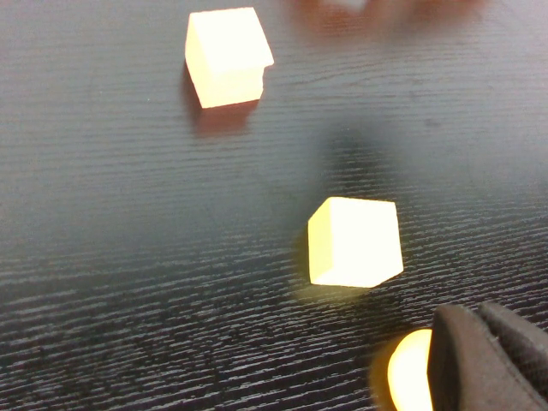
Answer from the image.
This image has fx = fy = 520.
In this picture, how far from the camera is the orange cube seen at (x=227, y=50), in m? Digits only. 0.282
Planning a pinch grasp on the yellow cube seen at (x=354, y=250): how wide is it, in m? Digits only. 0.049
